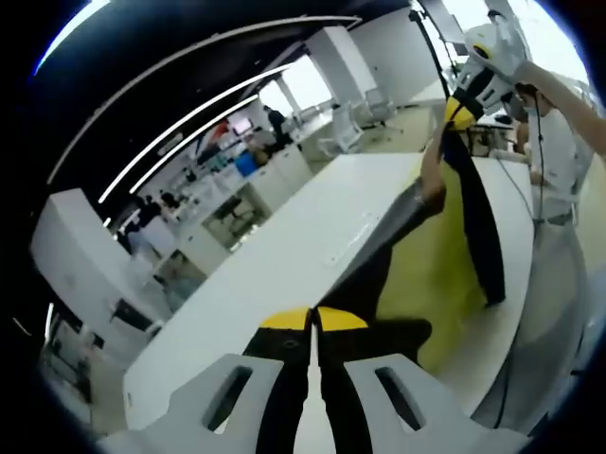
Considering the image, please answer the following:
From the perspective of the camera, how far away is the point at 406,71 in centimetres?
328.2

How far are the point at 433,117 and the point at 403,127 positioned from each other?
5.273ft

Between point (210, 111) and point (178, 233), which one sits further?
point (210, 111)

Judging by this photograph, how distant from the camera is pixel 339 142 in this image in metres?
2.243

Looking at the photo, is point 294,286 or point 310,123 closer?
point 294,286

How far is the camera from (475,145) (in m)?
1.495

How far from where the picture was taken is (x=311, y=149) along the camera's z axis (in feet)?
13.198

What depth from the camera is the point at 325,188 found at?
3.555 ft

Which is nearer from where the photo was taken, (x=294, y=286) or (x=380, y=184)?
(x=294, y=286)

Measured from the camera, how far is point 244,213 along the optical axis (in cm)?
320.2

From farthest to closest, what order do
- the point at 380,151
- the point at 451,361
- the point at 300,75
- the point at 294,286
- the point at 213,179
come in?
the point at 300,75
the point at 380,151
the point at 213,179
the point at 294,286
the point at 451,361

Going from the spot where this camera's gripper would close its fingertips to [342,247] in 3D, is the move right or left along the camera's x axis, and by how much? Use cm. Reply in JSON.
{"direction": "right", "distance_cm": 11.1}

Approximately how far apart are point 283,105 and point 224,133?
223.6 cm

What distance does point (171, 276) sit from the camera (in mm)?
3134

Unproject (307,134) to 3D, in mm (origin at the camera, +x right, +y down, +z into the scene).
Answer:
(-56, -1244, 2673)

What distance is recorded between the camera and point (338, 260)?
0.652m

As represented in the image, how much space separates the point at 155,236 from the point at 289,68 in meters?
5.958

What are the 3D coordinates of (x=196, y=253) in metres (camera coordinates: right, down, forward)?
(-1.326, 0.357, 2.034)

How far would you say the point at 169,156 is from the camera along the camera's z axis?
190.06 inches

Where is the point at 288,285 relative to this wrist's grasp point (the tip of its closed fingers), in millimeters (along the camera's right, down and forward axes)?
(-77, 170, 551)

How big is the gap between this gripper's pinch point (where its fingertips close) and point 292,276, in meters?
0.596

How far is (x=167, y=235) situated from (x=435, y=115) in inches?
131.53

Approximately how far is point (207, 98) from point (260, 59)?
1672mm

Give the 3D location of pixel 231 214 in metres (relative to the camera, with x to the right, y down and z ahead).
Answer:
(-1.291, -0.129, 3.079)

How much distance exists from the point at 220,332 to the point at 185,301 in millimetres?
1967

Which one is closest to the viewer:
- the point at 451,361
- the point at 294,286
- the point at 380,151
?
the point at 451,361

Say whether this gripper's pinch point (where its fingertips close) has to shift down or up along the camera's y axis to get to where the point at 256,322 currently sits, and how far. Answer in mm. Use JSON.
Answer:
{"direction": "down", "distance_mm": 290}
